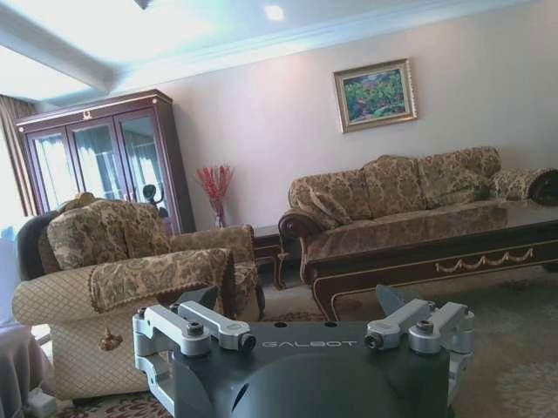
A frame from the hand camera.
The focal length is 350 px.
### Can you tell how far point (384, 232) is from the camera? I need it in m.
2.094 m

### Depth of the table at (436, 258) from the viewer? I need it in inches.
64.7 in

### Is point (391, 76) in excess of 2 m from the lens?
Yes

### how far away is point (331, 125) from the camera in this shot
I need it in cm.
363.5 cm

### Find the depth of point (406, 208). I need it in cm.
329.8 cm

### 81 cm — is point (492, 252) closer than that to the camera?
No

